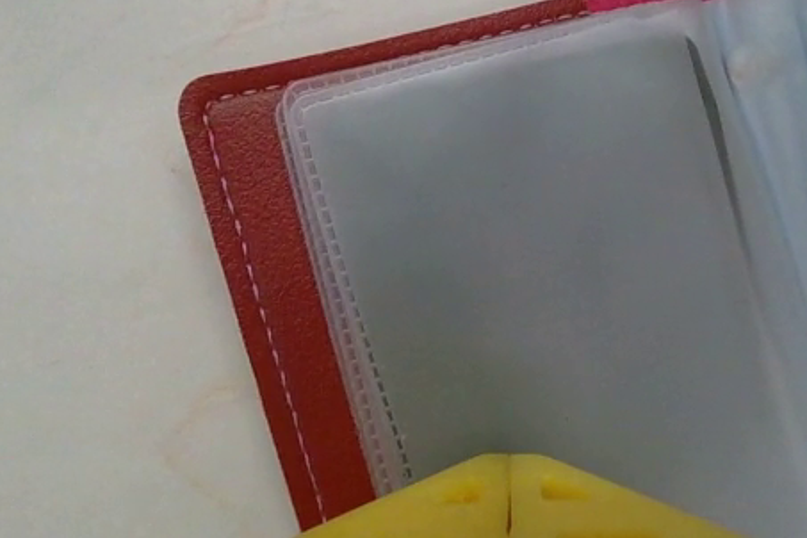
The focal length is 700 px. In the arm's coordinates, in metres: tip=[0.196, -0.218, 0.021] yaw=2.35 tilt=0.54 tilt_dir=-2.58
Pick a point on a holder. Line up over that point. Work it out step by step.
Holder: pixel (303, 339)
Where the gripper would land: (505, 477)
Offset right in the picture: about -0.028 m
Offset up in the picture: about 0.020 m
Picture right, in the arm's axes = (cos(yaw), sin(yaw)) = (cos(2.35), sin(2.35)) = (-0.703, 0.711)
Picture up, in the arm's axes = (-sin(yaw), cos(yaw)) = (-0.711, -0.703)
Move = offset right * picture right + offset up * picture up = -0.028 * (-0.703, 0.711) + 0.020 * (-0.711, -0.703) = (0.005, -0.034) m
New position = tip + move = (0.196, -0.218) + (0.005, -0.034) = (0.201, -0.252) m
Length of the move = sqrt(0.005^2 + (-0.034)^2) = 0.034 m
Lined up already (within 0.02 m)? 0.034 >= 0.02, so no
